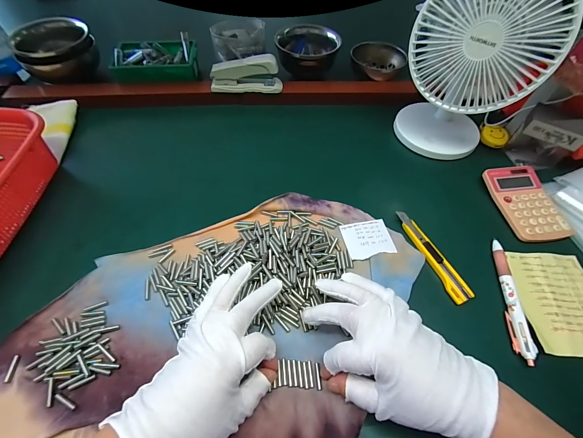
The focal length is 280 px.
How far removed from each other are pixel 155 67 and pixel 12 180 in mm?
300

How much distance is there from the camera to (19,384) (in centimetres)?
26.2

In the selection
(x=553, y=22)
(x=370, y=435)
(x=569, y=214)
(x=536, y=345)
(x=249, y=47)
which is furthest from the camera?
(x=249, y=47)

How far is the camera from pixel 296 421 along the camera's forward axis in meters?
0.251

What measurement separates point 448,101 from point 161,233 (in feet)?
1.469

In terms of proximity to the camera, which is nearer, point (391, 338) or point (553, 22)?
point (391, 338)

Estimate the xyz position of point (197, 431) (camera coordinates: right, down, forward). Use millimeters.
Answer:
(-67, 150, 199)

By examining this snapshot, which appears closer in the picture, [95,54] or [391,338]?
[391,338]

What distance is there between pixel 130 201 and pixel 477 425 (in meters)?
0.475

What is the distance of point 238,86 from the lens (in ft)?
1.631

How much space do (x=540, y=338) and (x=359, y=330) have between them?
0.218 metres

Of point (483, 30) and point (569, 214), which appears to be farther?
point (569, 214)

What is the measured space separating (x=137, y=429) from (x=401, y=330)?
20.7 centimetres

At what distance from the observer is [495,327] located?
308 millimetres

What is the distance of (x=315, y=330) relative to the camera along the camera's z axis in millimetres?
294

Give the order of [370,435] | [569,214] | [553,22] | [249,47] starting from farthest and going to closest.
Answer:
[249,47]
[569,214]
[553,22]
[370,435]

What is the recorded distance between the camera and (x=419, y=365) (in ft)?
0.689

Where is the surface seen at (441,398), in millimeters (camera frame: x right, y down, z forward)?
(109, 130, 204)

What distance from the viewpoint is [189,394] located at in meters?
0.208

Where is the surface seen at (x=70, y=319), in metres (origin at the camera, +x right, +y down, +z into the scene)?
(-0.234, 0.106, 0.297)

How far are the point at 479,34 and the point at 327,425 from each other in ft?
1.480

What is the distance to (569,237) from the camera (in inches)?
14.32

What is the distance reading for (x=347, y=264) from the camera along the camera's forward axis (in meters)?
0.338
